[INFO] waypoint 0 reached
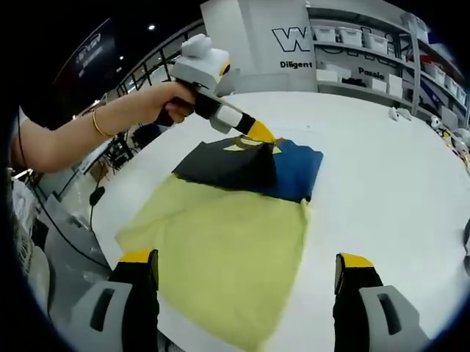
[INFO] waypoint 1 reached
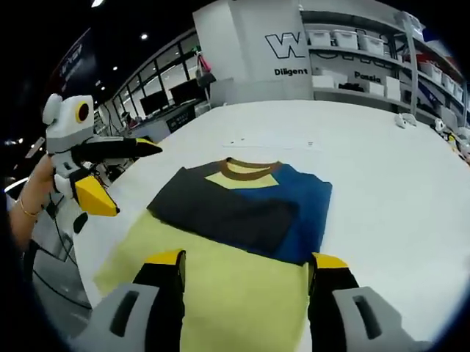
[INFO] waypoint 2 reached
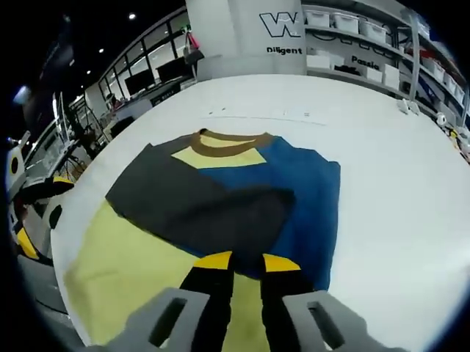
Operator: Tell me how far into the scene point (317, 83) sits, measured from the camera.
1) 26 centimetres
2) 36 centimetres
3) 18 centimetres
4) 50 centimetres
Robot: 4
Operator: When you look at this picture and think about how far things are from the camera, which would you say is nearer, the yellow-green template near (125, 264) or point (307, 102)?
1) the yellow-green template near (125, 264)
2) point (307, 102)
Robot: 1
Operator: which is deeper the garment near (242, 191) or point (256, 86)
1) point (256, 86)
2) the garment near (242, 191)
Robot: 1
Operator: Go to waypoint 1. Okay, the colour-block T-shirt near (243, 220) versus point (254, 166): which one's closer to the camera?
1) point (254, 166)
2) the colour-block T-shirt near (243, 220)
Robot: 2
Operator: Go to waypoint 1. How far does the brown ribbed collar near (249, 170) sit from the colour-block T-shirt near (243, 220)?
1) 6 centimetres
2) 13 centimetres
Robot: 2
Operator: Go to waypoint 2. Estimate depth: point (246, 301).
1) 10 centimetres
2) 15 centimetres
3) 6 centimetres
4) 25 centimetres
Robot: 1
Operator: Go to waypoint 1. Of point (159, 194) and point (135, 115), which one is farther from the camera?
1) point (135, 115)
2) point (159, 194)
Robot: 1
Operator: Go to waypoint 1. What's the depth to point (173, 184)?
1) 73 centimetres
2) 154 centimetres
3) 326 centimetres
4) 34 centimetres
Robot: 4
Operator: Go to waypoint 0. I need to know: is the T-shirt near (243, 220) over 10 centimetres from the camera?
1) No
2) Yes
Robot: 2
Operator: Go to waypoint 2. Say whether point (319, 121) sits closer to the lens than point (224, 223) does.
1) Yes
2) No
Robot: 2
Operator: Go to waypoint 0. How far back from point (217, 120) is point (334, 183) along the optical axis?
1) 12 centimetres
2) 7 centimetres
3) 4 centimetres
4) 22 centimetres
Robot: 2
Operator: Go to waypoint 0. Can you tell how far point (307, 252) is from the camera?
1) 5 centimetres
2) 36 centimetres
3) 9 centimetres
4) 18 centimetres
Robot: 4
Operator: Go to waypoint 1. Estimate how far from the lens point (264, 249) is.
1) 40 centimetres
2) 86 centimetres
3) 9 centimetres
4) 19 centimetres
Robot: 4
